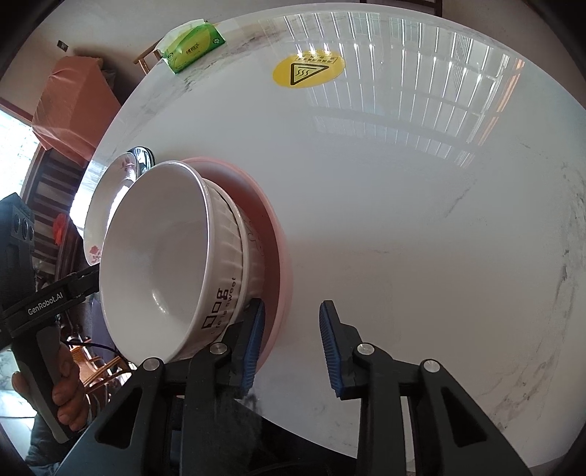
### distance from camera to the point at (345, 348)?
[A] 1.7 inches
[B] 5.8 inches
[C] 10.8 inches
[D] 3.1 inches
[D]

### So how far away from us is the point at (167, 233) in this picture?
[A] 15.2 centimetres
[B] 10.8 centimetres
[A]

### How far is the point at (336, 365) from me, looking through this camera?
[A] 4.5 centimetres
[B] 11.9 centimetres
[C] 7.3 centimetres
[C]

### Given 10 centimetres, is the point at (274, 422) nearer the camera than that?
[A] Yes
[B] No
[B]

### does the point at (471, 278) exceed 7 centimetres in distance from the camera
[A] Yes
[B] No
[A]

